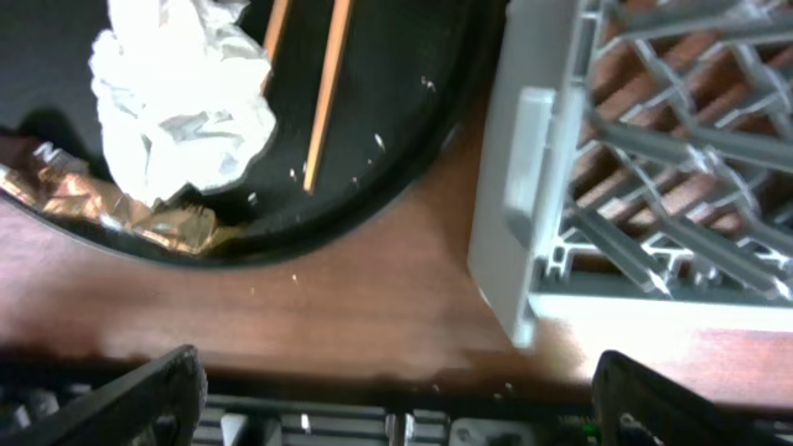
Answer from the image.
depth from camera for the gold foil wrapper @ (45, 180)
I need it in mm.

Around 245mm.

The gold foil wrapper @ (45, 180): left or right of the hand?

Left.

